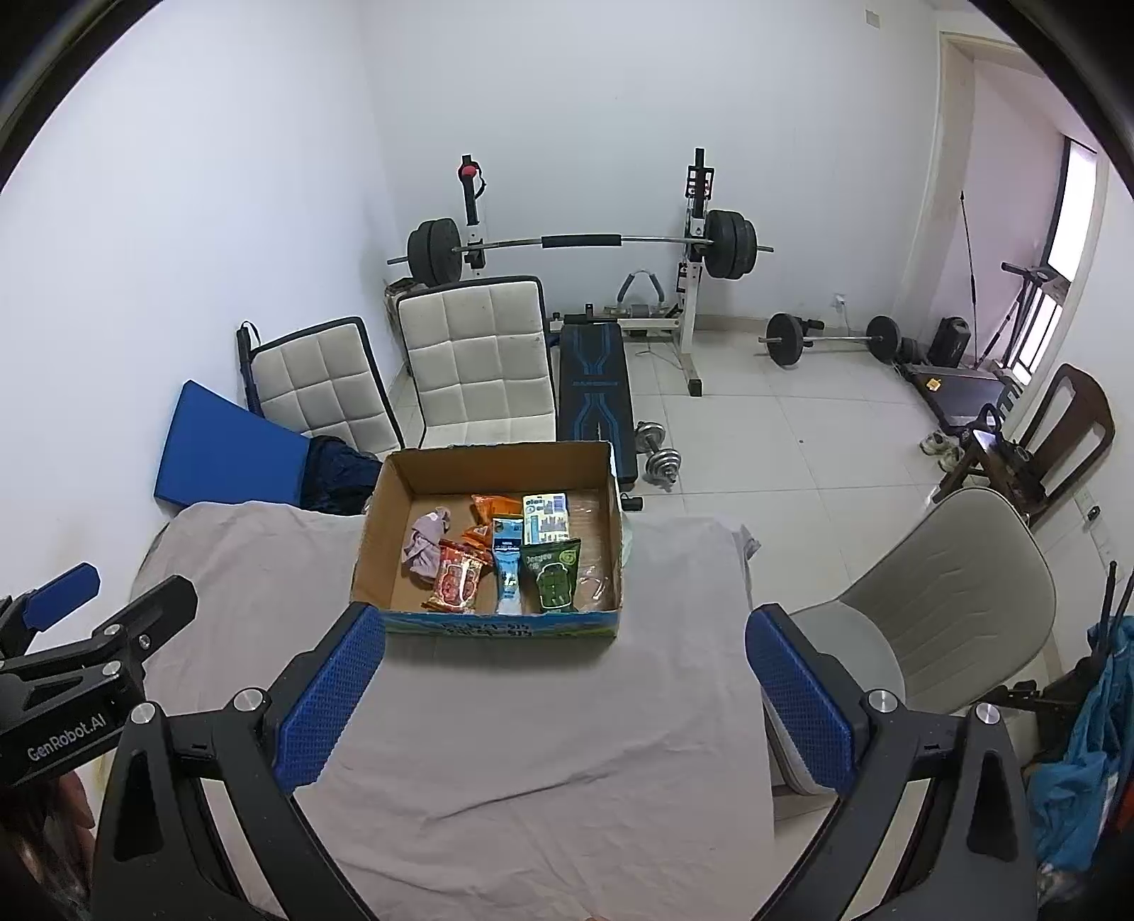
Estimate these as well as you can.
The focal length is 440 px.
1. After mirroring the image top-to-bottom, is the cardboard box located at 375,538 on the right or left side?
left
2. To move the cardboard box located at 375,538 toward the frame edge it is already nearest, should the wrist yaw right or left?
right
